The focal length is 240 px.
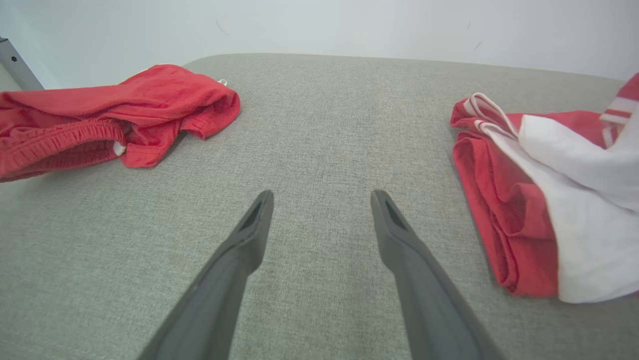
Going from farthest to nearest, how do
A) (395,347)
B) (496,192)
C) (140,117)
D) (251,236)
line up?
(140,117)
(496,192)
(395,347)
(251,236)

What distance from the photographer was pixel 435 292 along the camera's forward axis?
6.4cm

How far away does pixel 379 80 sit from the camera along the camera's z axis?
304mm

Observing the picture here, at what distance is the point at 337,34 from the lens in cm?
53.2

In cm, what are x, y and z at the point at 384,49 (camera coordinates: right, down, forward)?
(14.7, -32.1, 54.1)

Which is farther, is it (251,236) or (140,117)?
(140,117)

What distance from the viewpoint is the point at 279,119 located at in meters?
0.244

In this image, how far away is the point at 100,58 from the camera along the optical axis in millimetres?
614

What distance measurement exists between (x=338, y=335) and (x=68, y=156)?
10.34 inches

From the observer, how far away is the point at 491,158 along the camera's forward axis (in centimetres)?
16.6

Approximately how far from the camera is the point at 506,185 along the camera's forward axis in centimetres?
15.5

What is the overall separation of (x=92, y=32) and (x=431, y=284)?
2.931ft

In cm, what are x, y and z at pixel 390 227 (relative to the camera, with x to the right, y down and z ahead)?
(2.5, 1.3, 8.5)

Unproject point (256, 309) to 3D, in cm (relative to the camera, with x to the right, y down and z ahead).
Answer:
(-3.7, 7.0, 14.3)

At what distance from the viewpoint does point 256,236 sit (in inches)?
3.27

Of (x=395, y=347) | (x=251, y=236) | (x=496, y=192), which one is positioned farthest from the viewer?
(x=496, y=192)

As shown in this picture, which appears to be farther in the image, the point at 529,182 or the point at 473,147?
the point at 473,147

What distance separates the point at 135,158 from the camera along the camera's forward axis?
0.682ft

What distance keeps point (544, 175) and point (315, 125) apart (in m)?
0.178

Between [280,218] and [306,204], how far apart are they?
0.071ft

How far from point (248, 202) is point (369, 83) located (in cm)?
21.2

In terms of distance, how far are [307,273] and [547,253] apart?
0.145m

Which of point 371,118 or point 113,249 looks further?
point 371,118
